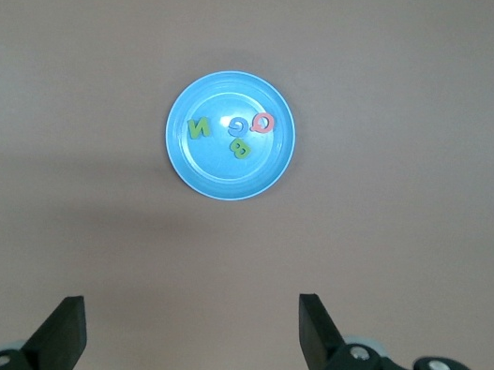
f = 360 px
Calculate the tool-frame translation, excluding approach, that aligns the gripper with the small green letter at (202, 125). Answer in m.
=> Left by 0.007 meters, then up by 0.080 meters
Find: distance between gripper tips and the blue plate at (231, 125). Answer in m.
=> About 0.428 meters
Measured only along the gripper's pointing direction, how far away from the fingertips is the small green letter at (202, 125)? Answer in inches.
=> About 16.6 inches
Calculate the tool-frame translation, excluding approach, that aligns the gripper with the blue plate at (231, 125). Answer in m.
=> Right by 0.038 meters, then up by 0.080 meters
